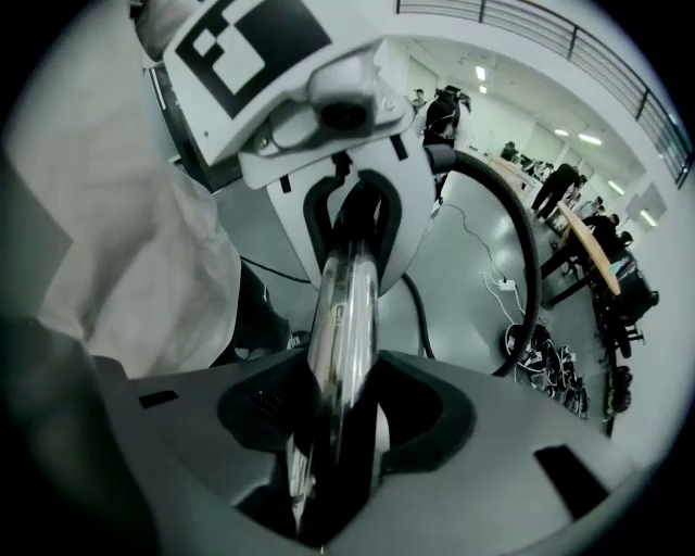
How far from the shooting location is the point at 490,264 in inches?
49.26

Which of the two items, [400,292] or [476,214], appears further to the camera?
[476,214]

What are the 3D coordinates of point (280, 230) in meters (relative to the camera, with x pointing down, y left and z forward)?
(-0.373, 0.555, 1.391)

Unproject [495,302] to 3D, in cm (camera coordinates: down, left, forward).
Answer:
(24.2, -123.7, 104.2)

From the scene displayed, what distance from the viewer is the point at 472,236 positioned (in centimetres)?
144.9

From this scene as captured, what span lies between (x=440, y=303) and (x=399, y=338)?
0.407m

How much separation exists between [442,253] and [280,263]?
1.336m

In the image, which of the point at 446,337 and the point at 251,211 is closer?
the point at 446,337

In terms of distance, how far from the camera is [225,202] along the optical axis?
168.6 cm

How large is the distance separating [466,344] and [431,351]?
27.6cm

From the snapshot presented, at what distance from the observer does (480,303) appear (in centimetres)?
104.1

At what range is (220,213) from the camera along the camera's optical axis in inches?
61.69

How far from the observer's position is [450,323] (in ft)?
3.170

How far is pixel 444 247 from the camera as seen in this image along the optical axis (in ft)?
4.391

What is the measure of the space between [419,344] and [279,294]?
945 millimetres

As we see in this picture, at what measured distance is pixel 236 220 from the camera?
4.862ft

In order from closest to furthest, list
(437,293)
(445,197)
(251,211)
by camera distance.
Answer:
(437,293) < (251,211) < (445,197)

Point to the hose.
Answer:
(530, 240)
